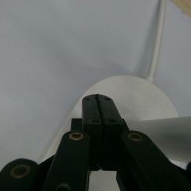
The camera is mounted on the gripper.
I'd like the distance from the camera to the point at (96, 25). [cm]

18.7 cm

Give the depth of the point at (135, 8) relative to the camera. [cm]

20.7 cm

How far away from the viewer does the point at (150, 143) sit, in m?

0.071 m

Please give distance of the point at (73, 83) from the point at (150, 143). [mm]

109 mm

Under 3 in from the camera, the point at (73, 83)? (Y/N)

N

